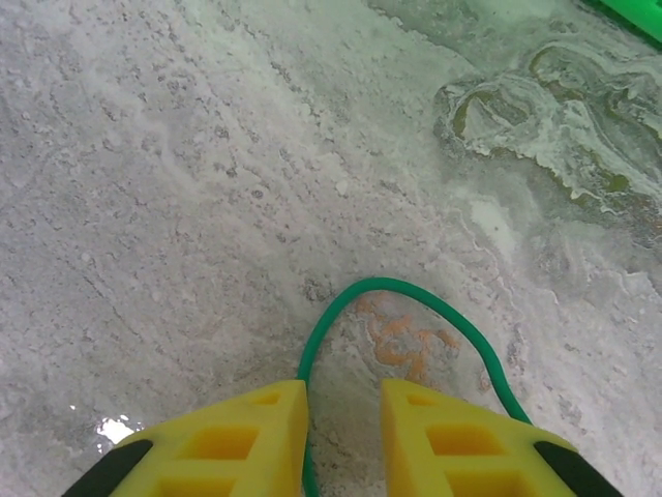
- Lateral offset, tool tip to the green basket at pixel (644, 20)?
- Right by 7.6 centimeters.
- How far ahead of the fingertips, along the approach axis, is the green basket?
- Around 4.9 centimeters.
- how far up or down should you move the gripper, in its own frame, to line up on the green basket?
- Up by 8.0 centimeters.
